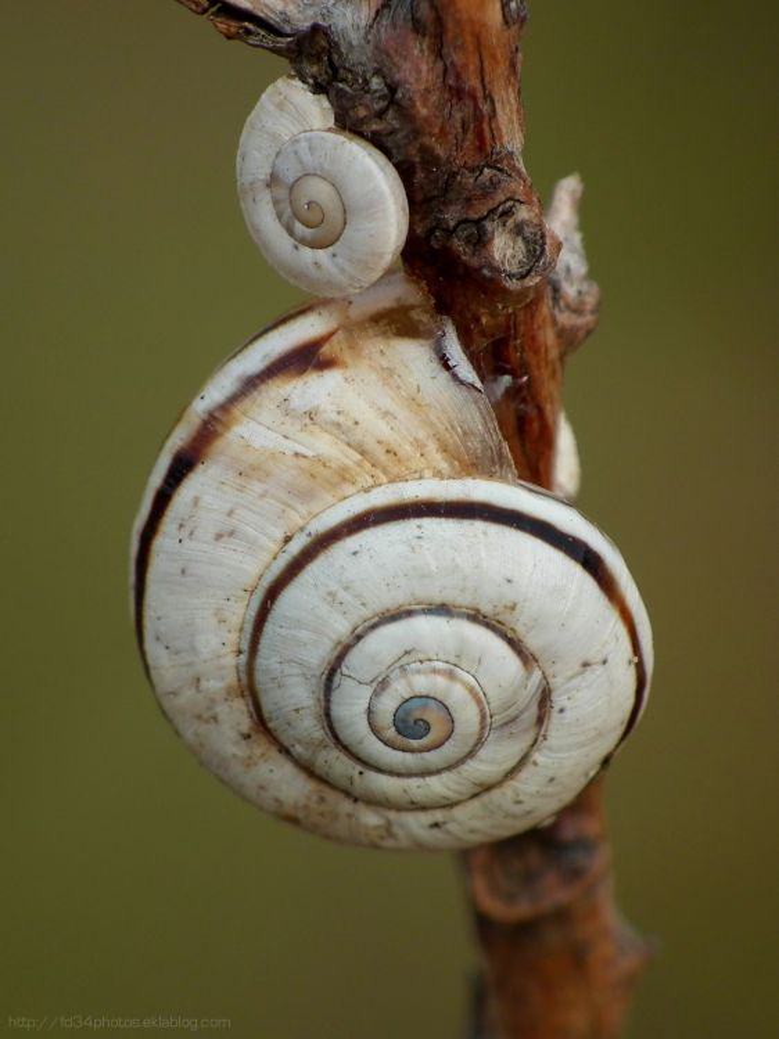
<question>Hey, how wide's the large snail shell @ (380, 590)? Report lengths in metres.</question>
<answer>about 0.018 metres</answer>
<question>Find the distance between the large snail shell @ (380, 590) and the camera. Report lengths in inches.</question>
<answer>about 2.1 inches</answer>
